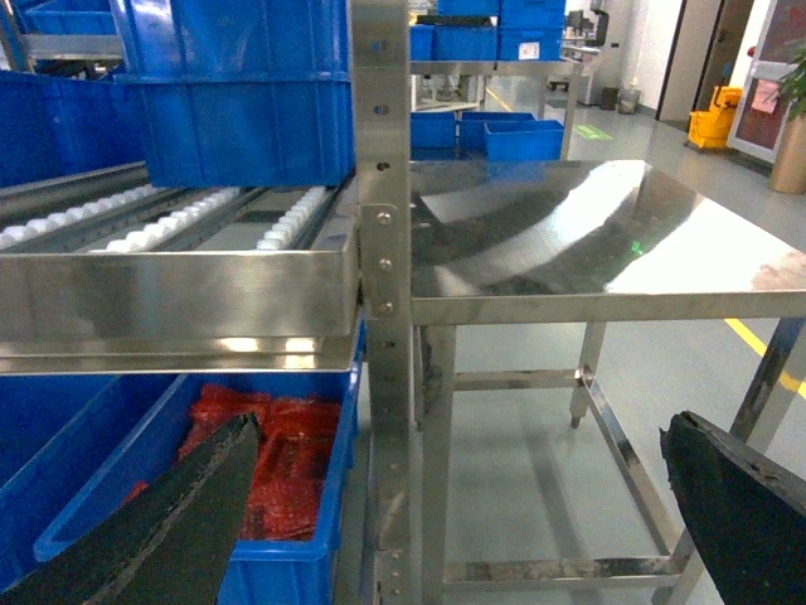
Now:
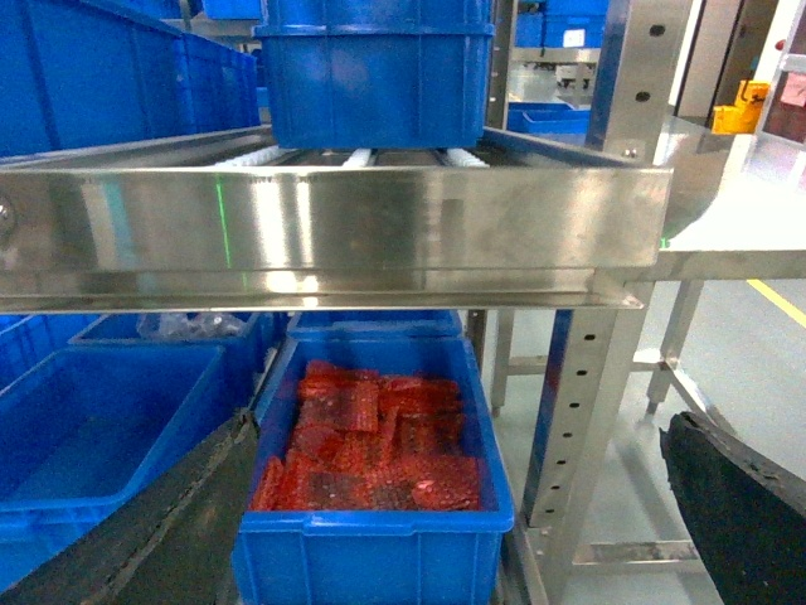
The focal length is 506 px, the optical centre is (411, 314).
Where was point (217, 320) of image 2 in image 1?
hidden
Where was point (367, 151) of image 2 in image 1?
[235, 190]
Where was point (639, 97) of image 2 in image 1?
[379, 167]
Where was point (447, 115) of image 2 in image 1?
[307, 156]
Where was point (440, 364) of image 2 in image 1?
[332, 388]
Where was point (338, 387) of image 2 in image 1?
[228, 410]
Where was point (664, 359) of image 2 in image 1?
[581, 376]
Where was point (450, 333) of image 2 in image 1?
hidden
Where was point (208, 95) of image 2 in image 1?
[94, 133]
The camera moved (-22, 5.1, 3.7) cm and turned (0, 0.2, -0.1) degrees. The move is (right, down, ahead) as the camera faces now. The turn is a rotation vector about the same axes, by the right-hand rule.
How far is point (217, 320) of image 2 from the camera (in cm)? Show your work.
Same point in image 1: hidden, so can't triangulate
Estimated depth ≈ 109.9 cm
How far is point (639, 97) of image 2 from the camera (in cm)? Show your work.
Same point in image 1: (379, 167)
Lens distortion: small
With the camera's turn undone = (379, 167) rotated by (0, -0.2, 0.1) degrees = (377, 167)
Shift in x = 377 - 639 = -262 px
Pixels from centre = 377 - 411 = -34 px
Depth = (focal length · move right - pixels from centre · move ahead) / shift = (506 · (-22) - (-34) · 3.7) / (-262) = (-11132 - (-125.8)) / (-262) = -11006.2 / (-262) = 42.0 cm
